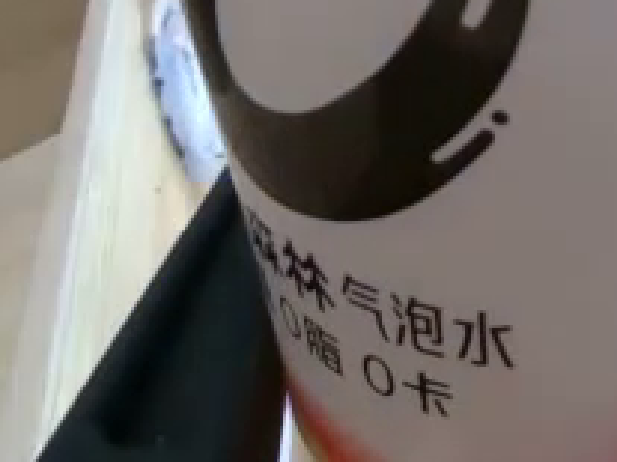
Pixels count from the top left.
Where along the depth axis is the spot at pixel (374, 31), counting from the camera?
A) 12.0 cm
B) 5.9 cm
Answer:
B
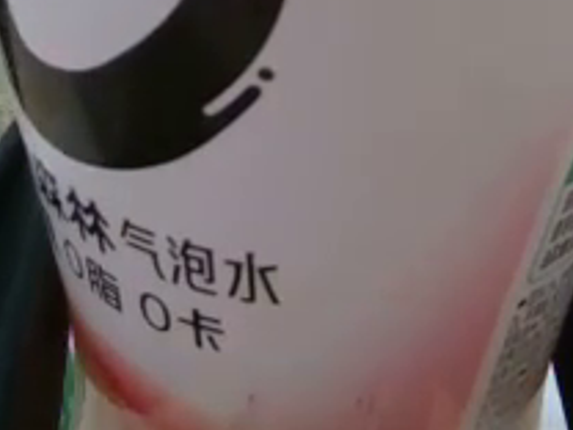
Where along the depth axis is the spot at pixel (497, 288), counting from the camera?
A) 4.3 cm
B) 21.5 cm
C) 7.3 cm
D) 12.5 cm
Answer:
C
